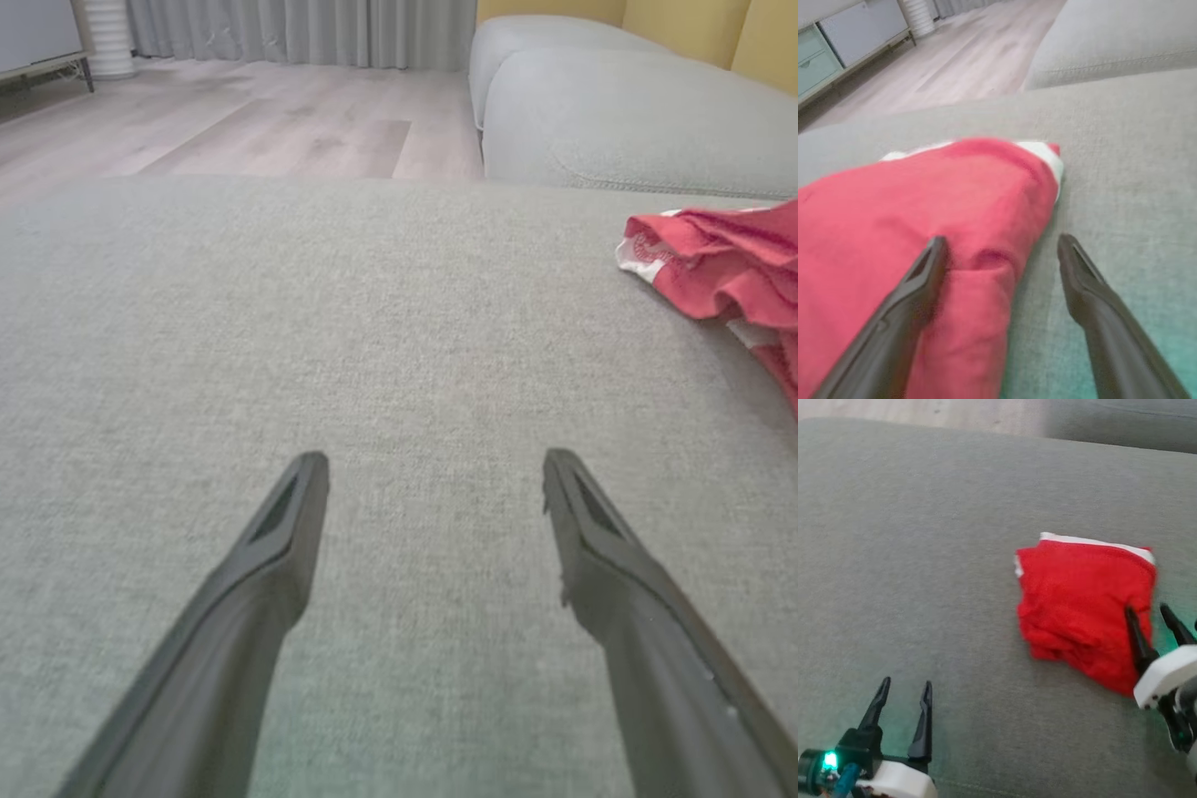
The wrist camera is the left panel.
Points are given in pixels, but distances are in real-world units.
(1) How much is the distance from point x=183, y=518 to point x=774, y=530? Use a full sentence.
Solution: The Euclidean distance from point x=183, y=518 to point x=774, y=530 measures 17.5 centimeters.
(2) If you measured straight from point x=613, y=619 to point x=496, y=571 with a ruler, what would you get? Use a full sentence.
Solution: A straight line from point x=613, y=619 to point x=496, y=571 would be 7.2 centimeters long.
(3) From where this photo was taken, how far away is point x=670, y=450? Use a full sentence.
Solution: Point x=670, y=450 appears at a camera distance of 17.4 centimeters.
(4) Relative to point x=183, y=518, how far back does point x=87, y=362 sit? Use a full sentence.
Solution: Point x=87, y=362 is farther from the camera than point x=183, y=518 by 5.5 centimeters.
